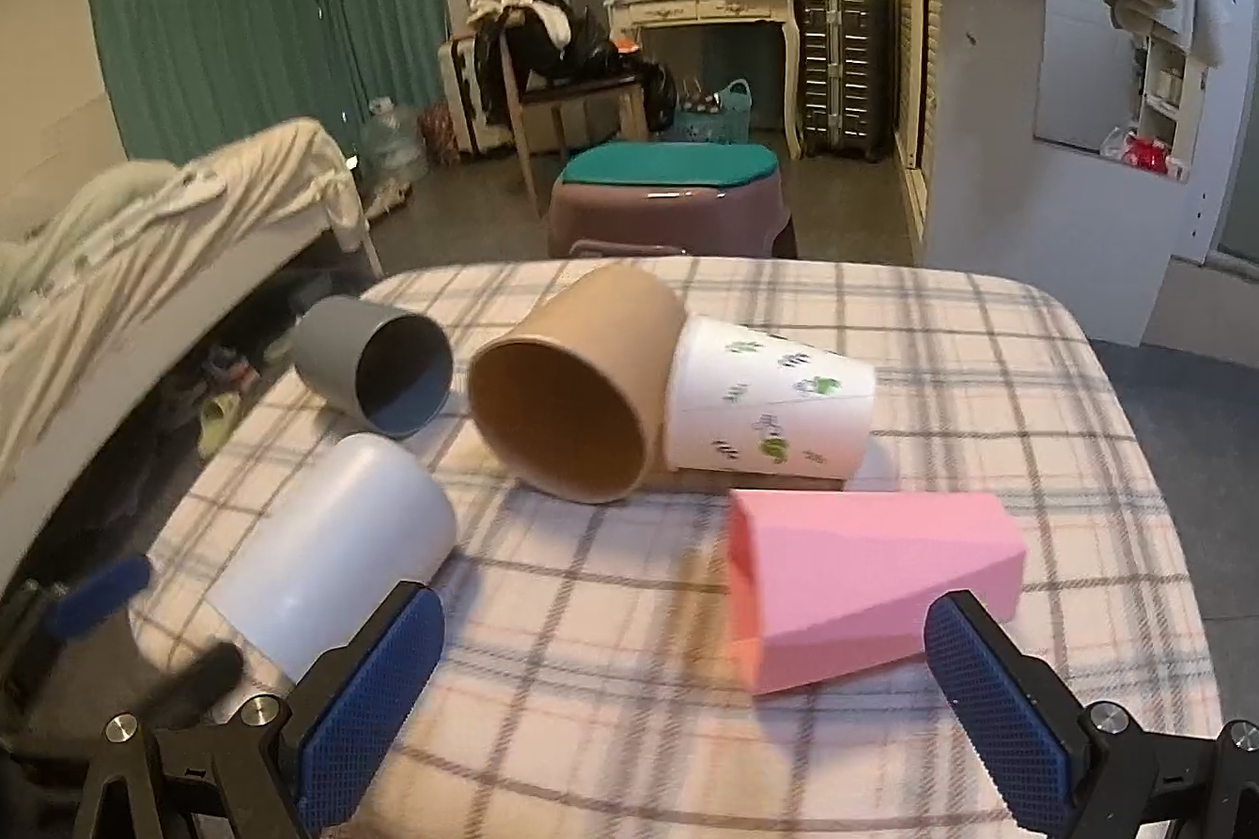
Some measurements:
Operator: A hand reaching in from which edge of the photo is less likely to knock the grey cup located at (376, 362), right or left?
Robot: right
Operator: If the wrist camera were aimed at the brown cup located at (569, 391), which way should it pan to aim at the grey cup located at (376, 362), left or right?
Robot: left
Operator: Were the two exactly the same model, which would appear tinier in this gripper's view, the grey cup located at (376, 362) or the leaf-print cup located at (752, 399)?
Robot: the grey cup
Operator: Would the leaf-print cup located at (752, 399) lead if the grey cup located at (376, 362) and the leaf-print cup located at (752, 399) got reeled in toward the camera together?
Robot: yes
